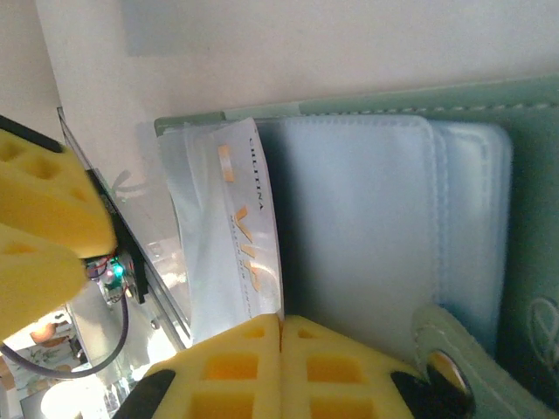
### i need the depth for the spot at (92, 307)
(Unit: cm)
70.7 cm

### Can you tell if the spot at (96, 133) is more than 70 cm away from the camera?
No

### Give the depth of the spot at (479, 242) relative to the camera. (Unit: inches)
2.0 in

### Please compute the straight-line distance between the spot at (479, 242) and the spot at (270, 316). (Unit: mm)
54 mm

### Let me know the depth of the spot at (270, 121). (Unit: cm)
8.9 cm

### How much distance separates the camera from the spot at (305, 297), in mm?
98 mm

